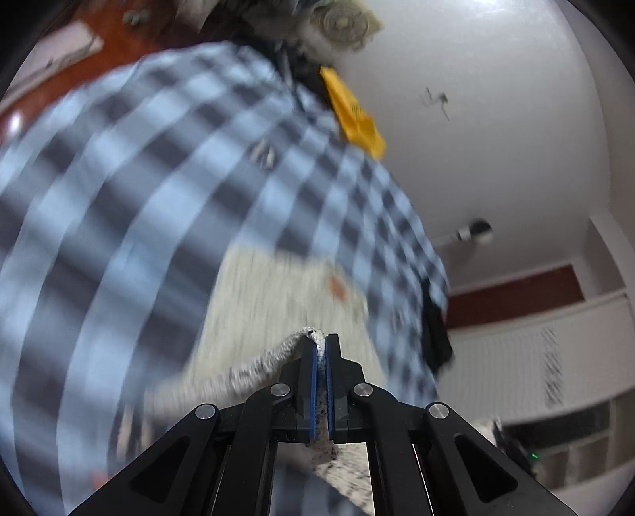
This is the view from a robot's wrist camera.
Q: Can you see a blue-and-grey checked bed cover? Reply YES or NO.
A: YES
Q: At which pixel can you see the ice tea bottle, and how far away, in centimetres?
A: not in the image
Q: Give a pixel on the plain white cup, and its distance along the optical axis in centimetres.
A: no plain white cup in this image
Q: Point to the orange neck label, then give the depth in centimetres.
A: (337, 287), 56.7 centimeters
